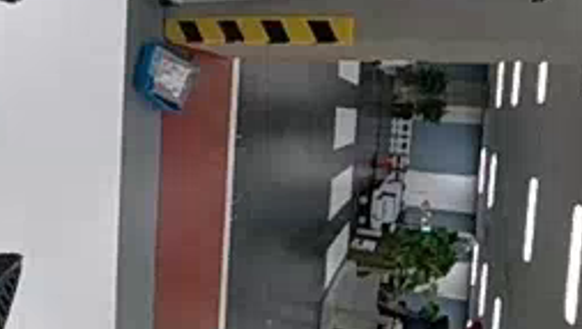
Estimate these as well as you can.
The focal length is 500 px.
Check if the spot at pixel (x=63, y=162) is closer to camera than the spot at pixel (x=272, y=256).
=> yep
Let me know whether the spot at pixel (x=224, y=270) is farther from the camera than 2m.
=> yep
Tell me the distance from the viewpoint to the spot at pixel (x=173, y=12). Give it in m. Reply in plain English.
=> It's about 2.05m away.
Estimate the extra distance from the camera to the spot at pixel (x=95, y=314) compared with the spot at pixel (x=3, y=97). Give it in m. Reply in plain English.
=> By about 0.14m.
